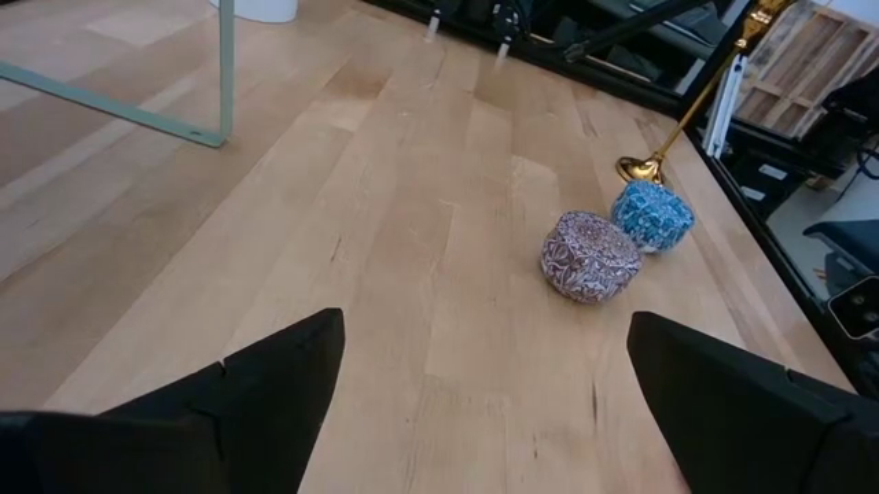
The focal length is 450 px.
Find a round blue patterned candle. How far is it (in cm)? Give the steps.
Position in the image: (651, 213)
Edges: (625, 189), (677, 241)
Span in the image = √((677 − 625)² + (241 − 189)²) = 74 px
Actual span ≈ 6.2 cm
Depth = focal length × actual span ÷ span in the image = 450 × 6.2 ÷ 74 = 37.7 cm
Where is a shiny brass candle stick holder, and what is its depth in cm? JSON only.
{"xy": [636, 169], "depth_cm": 49.1}
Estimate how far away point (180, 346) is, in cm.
20.0
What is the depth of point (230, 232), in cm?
25.7
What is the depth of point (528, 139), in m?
0.48
